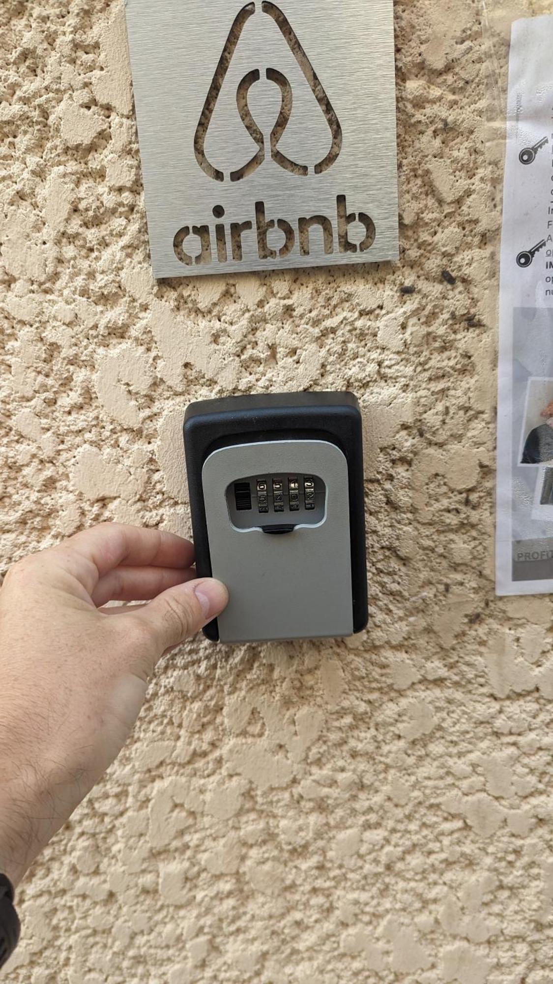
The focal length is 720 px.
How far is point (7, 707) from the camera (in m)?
0.298
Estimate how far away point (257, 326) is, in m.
0.371
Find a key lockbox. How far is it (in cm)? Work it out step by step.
Position in the image: (280, 512)
Edge pixels: (265, 394), (296, 636)
Size in the image = sqrt((296 - 265)^2 + (636 - 394)^2) = 244 px
Physical size: about 11.7 cm
Depth = focal length * physical size / size in the image = 720 * 11.7 / 244 = 34.5 cm
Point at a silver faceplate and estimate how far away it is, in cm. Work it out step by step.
Position in the image: (284, 561)
Edge pixels: (269, 441), (292, 637)
Size in the image = sqrt((292 - 269)^2 + (637 - 441)^2) = 197 px
Physical size: about 9.6 cm
Depth = focal length * physical size / size in the image = 720 * 9.6 / 197 = 35.1 cm
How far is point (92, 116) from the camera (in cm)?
35.4
